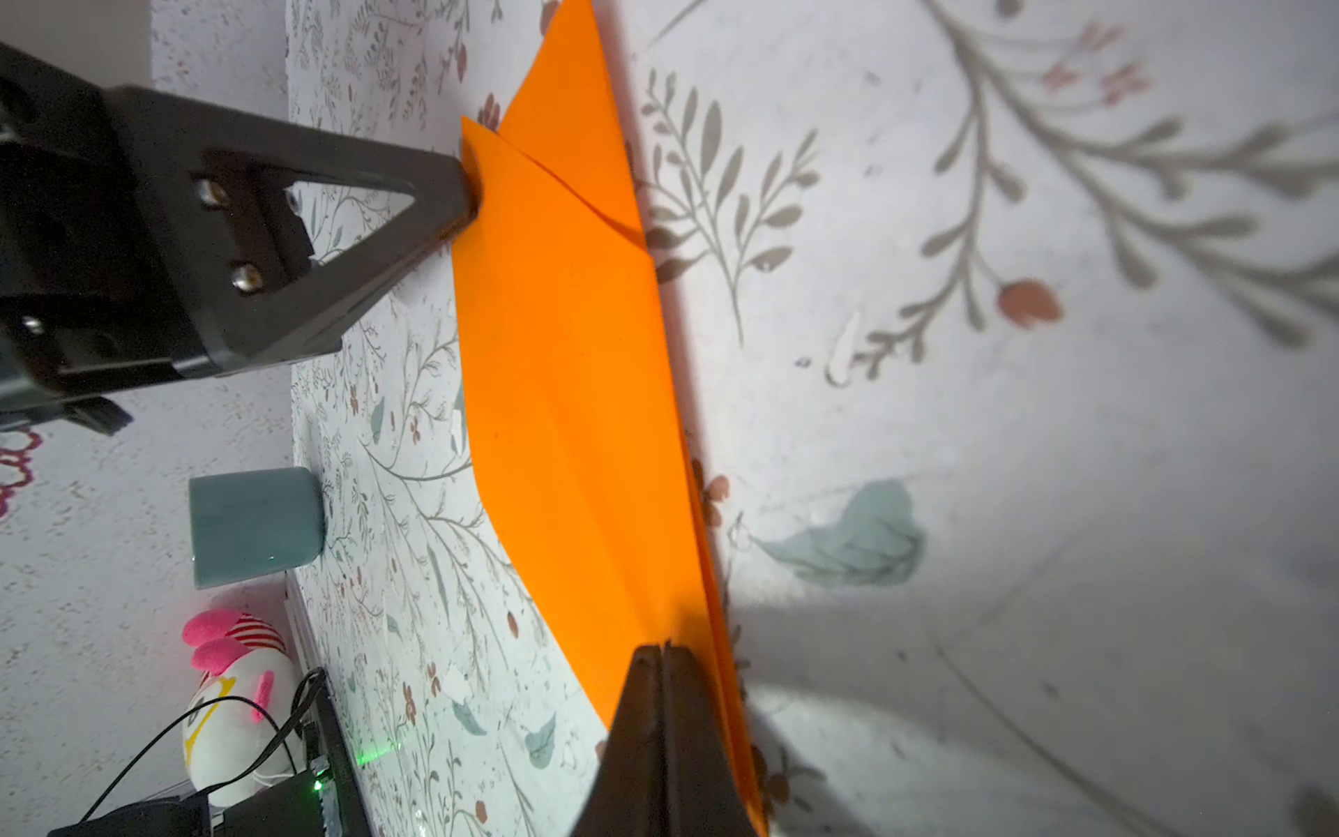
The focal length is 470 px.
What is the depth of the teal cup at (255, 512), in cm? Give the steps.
True size ≈ 7.4 cm
Opposite edges: (251, 471), (262, 575)
Size in pixels = sqrt((262 - 251)^2 + (575 - 471)^2) = 105 px
Distance from the camera = focal length * true size / size in pixels = 470 * 7.4 / 105 = 33.1 cm
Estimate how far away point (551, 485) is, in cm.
12.8
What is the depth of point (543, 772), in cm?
14.2
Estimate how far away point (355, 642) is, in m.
0.313
